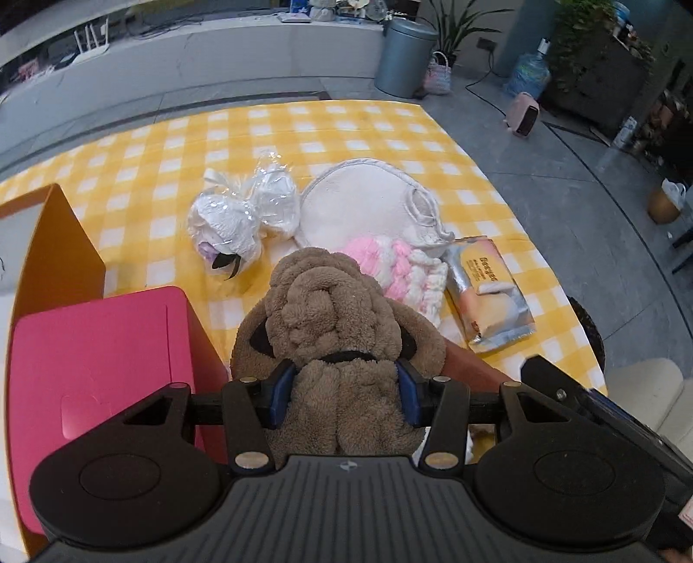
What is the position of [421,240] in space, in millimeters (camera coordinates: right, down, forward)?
(62, -43, 271)

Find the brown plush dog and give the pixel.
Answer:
(333, 312)

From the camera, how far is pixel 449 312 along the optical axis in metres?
0.288

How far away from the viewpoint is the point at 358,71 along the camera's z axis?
1.373m

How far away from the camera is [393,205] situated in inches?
11.29

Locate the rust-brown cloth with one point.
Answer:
(468, 364)

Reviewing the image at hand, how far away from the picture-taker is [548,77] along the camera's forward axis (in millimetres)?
1569

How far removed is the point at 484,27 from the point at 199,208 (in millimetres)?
2212

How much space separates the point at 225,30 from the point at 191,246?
1.350 metres

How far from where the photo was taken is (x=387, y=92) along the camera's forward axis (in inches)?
53.40

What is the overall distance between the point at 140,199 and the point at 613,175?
2.571 metres

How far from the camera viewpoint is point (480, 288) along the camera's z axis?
271 millimetres

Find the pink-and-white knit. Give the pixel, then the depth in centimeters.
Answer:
(403, 269), 24.4 centimeters

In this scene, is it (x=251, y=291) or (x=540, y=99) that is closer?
(x=251, y=291)

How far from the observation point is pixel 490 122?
1426 millimetres

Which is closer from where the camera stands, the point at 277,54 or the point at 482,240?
the point at 482,240

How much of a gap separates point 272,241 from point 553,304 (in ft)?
1.029

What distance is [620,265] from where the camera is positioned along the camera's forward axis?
105.6cm

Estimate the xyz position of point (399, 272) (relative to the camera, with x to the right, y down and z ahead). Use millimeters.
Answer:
(38, -14, 244)

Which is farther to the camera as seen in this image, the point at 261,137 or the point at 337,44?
the point at 337,44
